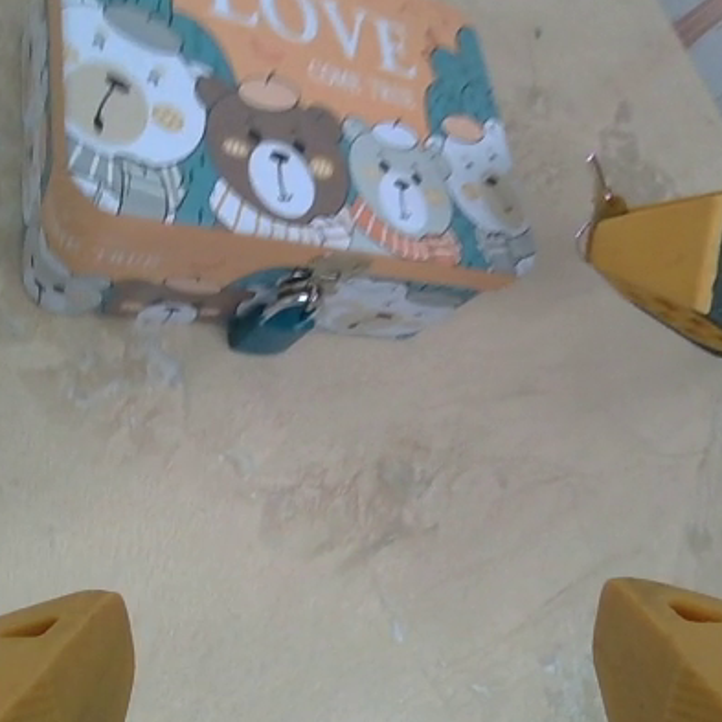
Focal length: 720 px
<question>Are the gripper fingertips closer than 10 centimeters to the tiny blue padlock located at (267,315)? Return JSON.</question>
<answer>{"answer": false}</answer>
